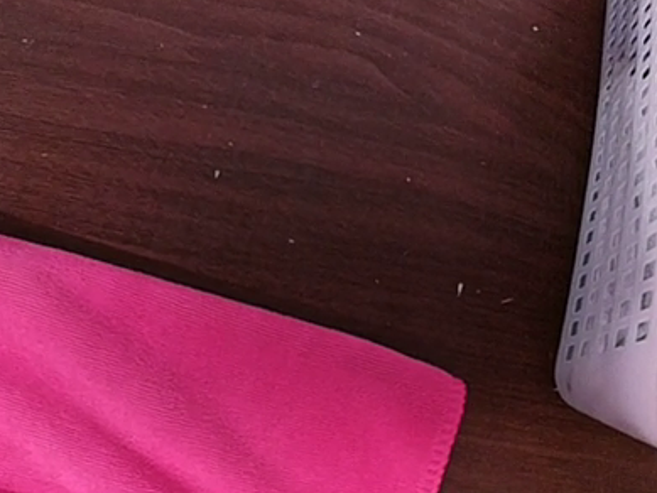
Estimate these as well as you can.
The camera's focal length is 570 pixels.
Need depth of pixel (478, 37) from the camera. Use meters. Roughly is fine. 0.26 meters
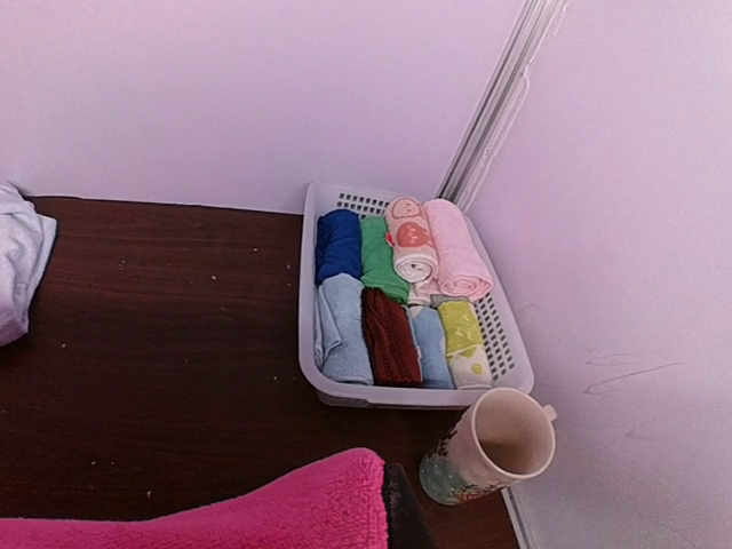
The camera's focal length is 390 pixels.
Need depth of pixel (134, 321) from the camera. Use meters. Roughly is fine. 0.41 meters
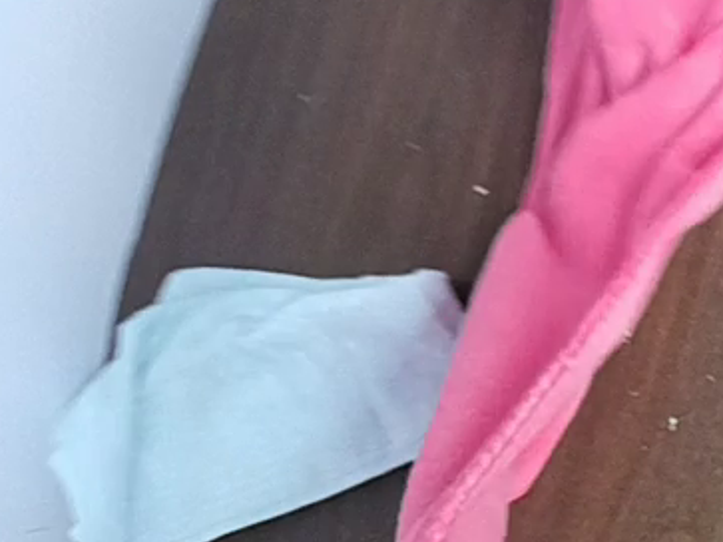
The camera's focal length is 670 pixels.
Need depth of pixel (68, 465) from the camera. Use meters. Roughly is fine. 0.40 meters
